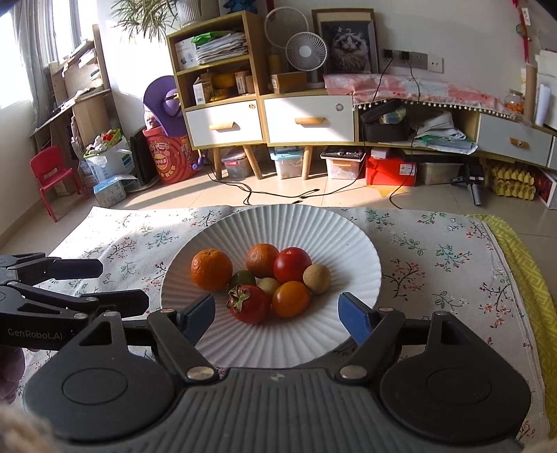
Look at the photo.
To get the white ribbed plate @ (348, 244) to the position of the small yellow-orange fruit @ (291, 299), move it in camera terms 2.4 inches to the left, 1.8 inches down and 1.6 inches back.
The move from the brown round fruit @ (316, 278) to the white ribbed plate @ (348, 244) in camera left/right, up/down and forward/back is 1.5 inches to the right, 1.1 inches up and 1.4 inches forward.
